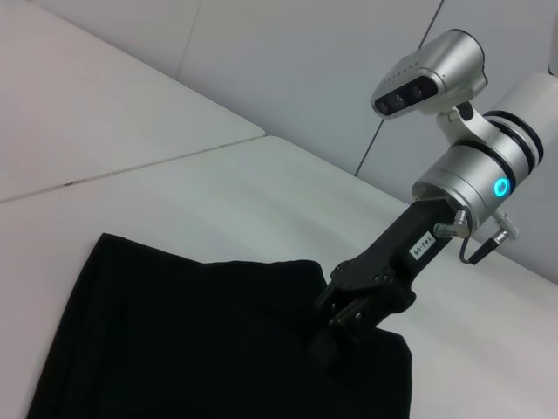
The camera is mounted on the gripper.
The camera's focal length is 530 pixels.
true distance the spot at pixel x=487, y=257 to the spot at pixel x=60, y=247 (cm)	58.3
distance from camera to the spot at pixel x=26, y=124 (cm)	56.2
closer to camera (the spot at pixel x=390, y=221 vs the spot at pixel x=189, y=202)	spot at pixel x=189, y=202
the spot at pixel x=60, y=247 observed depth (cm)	41.0
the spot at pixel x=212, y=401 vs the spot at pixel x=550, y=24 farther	spot at pixel x=550, y=24
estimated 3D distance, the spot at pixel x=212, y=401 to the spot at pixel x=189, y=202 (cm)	26.8
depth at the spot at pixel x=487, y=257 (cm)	75.8
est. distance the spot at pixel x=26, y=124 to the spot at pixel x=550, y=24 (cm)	65.6
